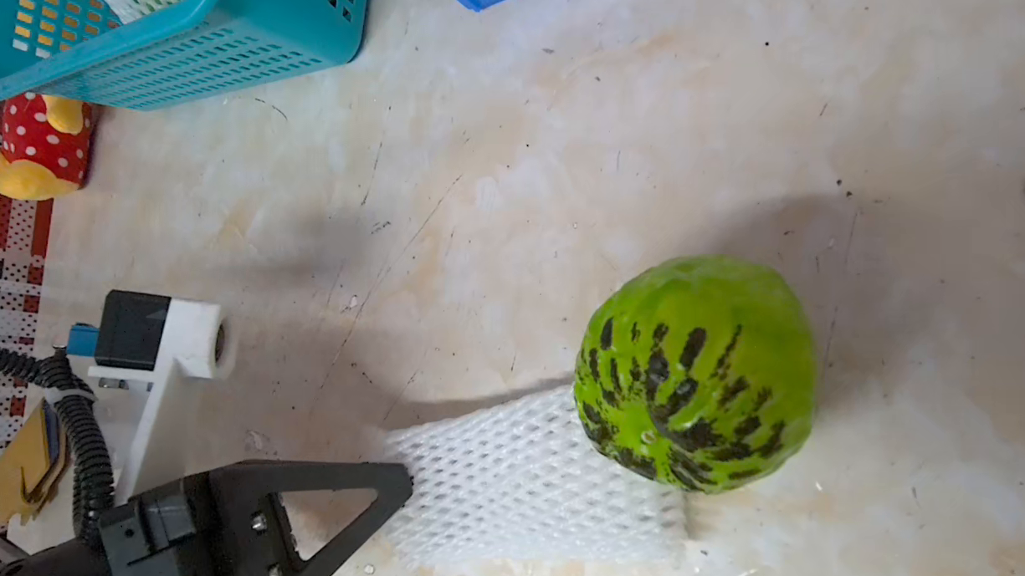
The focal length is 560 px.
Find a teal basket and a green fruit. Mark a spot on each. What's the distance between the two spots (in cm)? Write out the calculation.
Teal basket: pixel (269, 22), depth ~ 29.3 cm
Green fruit: pixel (698, 366), depth ~ 15.7 cm
Difference in the image plane ~ 24.4 cm
Depth difference = 29.3 - 15.7 = 13.6 cm
Straight-line distance = sqrt(difference in the image plane**2 + depth difference**2) = sqrt(24.4**2 + 13.6**2) = 27.9 cm
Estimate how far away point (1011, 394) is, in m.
0.17
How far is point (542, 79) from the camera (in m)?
0.28
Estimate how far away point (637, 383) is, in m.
0.17
